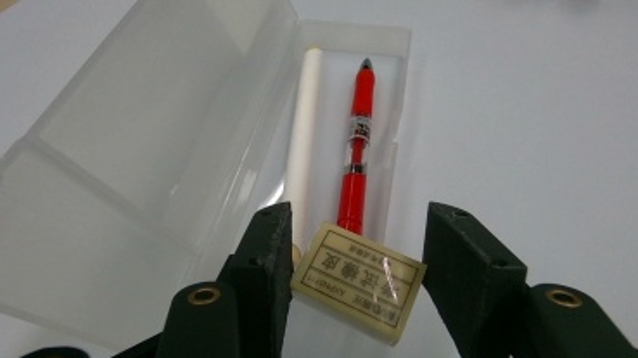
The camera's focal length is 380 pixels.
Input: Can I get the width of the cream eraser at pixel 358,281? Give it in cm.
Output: 2.0
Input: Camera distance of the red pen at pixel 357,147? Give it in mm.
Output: 190
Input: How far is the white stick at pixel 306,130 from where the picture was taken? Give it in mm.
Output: 202
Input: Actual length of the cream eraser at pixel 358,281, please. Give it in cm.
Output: 3.0
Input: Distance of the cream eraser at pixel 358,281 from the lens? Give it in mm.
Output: 95
